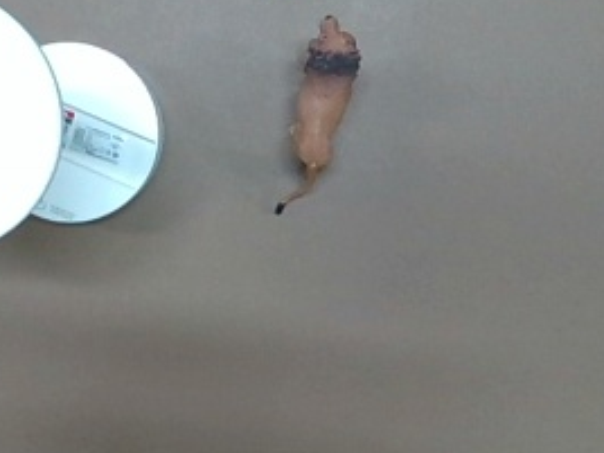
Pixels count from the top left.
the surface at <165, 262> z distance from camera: 0.601 meters.
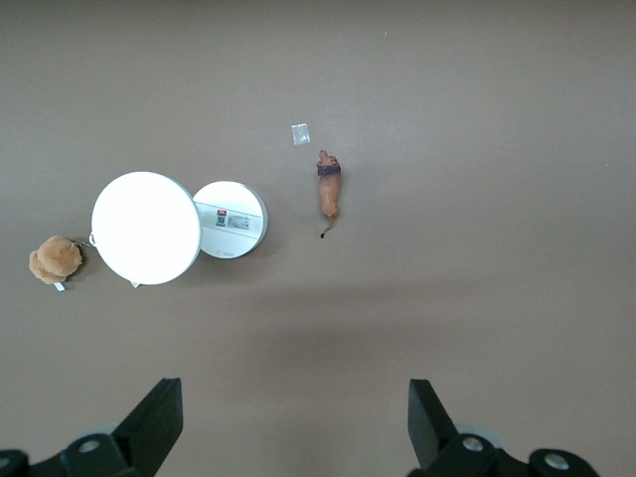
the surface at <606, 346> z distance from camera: 0.607 meters.
